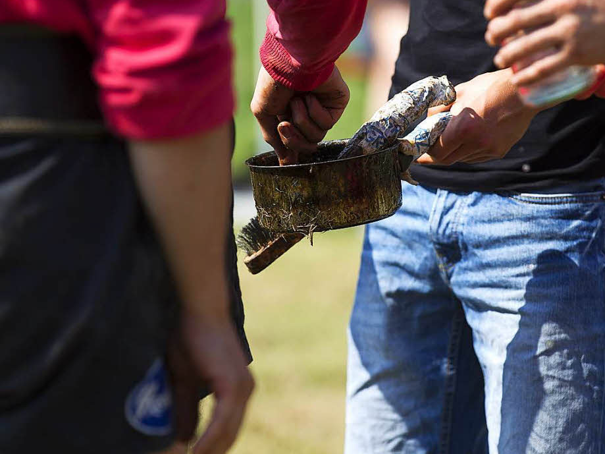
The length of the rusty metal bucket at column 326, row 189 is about 0.6 feet.
